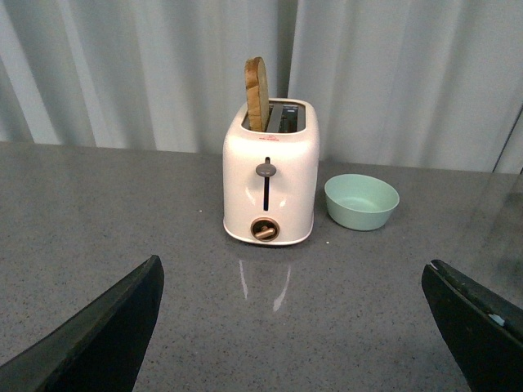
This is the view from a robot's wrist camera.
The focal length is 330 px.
Input: In this image, how far are the gripper's fingertips from the cream toaster?
(a) 29.0 centimetres
(b) 72.8 centimetres
(c) 18.3 centimetres
(d) 45.9 centimetres
Output: (a)
